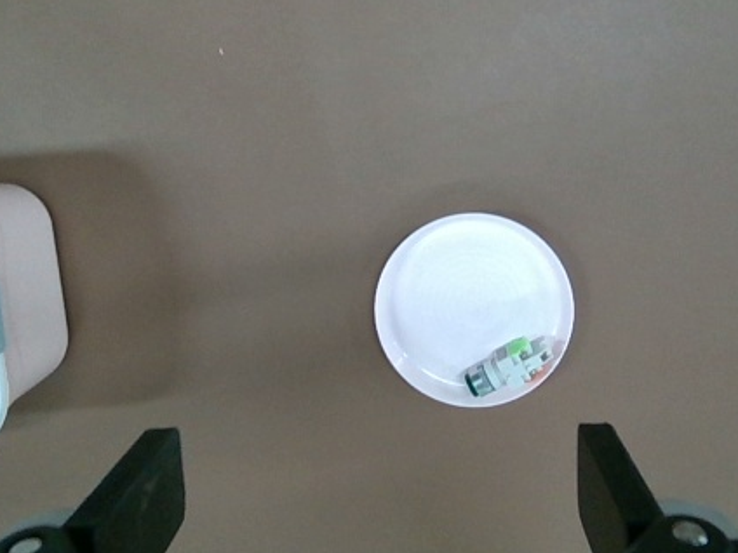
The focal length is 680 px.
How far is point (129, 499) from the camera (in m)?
0.122
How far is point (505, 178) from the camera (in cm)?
62.8
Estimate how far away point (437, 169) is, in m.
0.631
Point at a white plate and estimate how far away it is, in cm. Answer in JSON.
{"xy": [474, 282], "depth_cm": 63.4}
